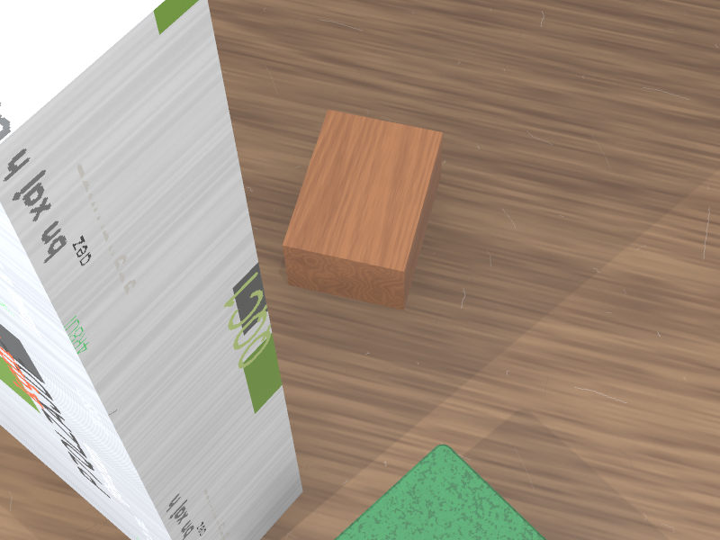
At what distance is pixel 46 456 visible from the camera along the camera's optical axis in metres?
0.488

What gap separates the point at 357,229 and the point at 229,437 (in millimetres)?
141

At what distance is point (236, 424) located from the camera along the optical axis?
0.400m

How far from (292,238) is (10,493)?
14.8 cm

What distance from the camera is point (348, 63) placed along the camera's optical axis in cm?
60.2

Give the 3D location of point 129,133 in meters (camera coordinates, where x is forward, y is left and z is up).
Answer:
(0.258, 0.046, 0.027)

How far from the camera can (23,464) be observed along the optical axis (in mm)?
511

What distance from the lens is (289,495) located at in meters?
0.490

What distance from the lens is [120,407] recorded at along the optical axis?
1.073 ft

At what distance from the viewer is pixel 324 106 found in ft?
1.937

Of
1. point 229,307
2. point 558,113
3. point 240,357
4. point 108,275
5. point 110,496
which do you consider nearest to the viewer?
point 108,275

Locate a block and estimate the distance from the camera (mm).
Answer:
[364, 209], 524 mm

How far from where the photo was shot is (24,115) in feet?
0.750

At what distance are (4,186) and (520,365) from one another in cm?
32.3

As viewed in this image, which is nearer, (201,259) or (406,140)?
(201,259)

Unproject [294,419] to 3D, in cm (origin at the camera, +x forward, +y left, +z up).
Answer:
(51.7, 2.6, -5.9)

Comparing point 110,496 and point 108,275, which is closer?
point 108,275

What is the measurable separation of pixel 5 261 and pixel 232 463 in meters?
0.163
